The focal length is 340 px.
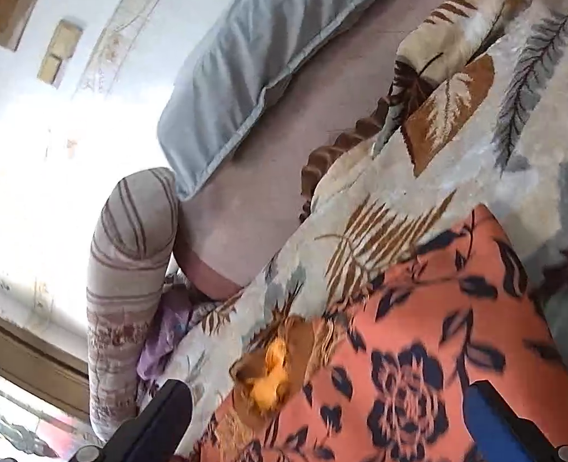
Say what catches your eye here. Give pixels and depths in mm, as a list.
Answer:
- neckline (270, 380): 321 mm
- grey pillow (294, 18): 360 mm
- striped bolster (129, 279): 517 mm

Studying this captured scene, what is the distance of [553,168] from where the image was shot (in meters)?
0.175

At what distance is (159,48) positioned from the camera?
0.664 m

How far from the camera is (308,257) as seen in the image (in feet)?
1.375

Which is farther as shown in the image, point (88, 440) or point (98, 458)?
point (88, 440)

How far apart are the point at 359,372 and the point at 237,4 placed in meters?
0.433

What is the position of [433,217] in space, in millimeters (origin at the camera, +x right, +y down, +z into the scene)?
(124, -14, 267)

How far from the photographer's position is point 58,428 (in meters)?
0.902

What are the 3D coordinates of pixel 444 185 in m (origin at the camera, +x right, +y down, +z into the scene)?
(0.139, -0.043, 0.276)

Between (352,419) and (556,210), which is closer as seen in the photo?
(556,210)

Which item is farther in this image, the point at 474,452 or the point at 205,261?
the point at 205,261

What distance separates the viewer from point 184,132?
1.424ft

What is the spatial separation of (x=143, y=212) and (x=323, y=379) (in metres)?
0.410

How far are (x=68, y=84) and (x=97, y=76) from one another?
0.307 ft

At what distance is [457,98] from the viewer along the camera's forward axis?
0.318 metres

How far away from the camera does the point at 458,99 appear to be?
318 mm

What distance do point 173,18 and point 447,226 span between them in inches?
28.18

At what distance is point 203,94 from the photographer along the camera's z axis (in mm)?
407
